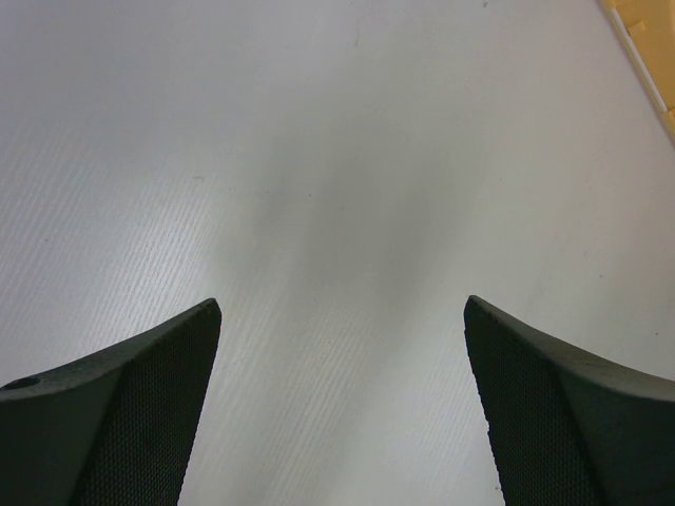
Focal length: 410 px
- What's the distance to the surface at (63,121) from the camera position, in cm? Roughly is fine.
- 26 centimeters
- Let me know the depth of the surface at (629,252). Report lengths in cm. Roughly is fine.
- 39 centimeters
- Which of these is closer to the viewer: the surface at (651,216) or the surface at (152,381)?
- the surface at (152,381)
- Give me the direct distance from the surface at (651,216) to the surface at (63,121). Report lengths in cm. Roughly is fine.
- 49 centimeters
